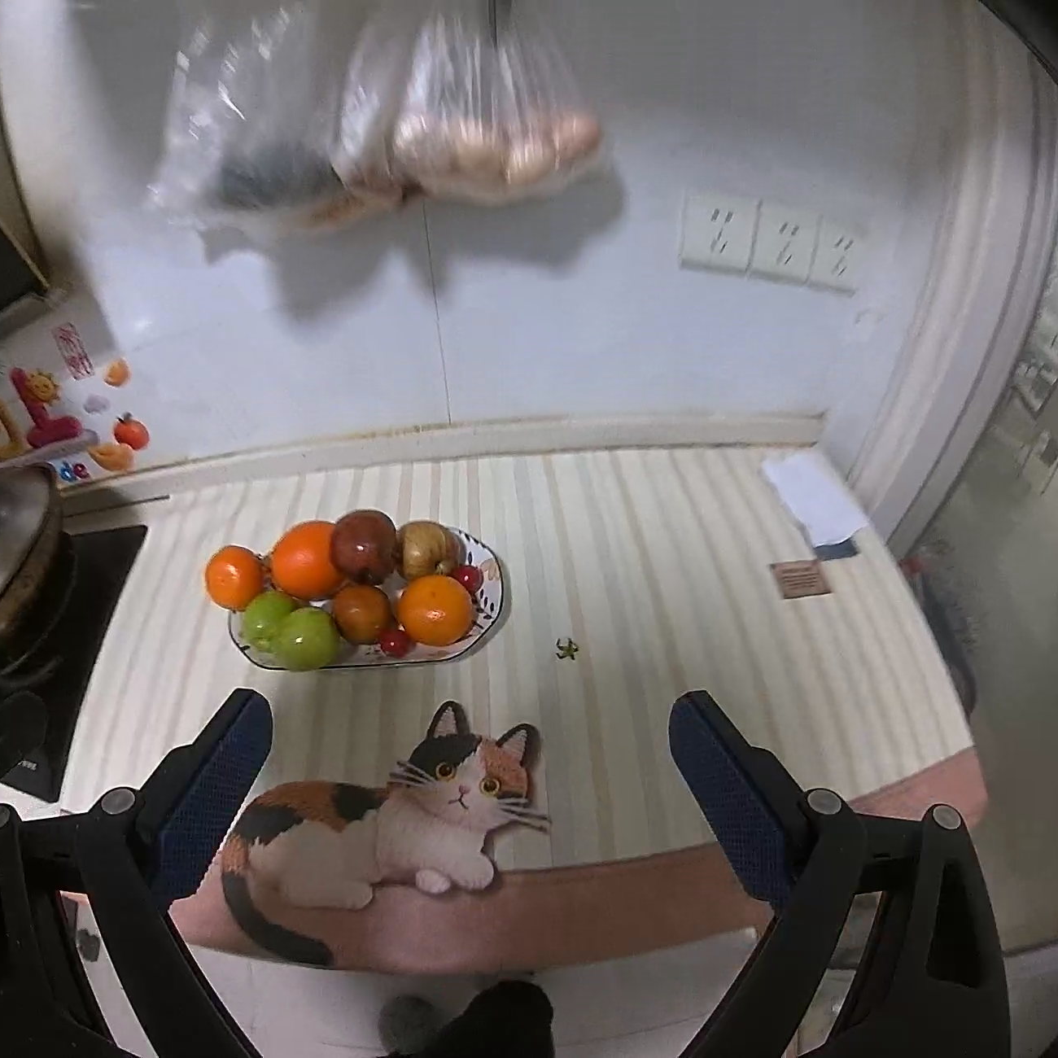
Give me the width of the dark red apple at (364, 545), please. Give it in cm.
About 6 centimetres
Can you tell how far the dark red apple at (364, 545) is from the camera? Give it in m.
About 0.42 metres
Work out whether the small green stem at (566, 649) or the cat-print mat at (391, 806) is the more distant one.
The small green stem
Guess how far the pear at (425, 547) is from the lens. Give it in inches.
About 18 inches
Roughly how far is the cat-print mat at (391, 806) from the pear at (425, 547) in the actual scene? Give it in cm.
About 23 centimetres
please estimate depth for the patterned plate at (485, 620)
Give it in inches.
About 18 inches
